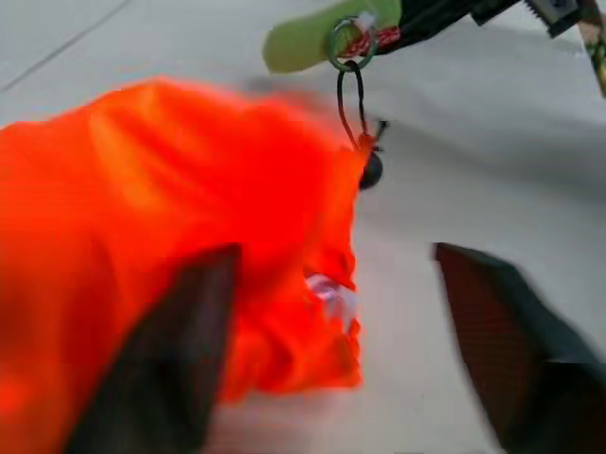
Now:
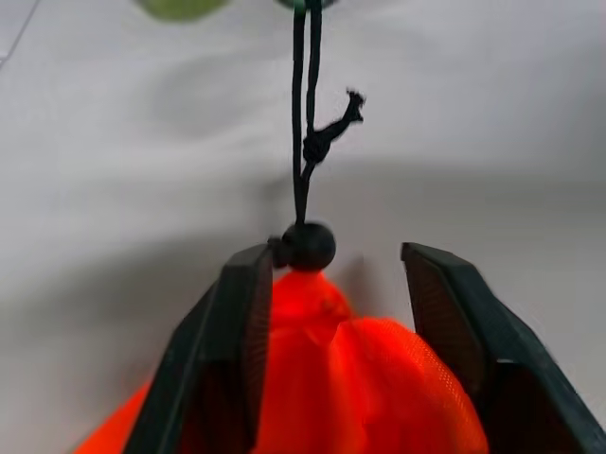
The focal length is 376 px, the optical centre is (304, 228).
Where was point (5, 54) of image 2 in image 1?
out of view
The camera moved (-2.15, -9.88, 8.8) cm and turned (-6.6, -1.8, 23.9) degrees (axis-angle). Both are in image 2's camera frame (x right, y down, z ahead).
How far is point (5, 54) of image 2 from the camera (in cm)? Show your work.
In image 1: out of view, so can't triangulate
Estimated depth ≈ 23.6 cm
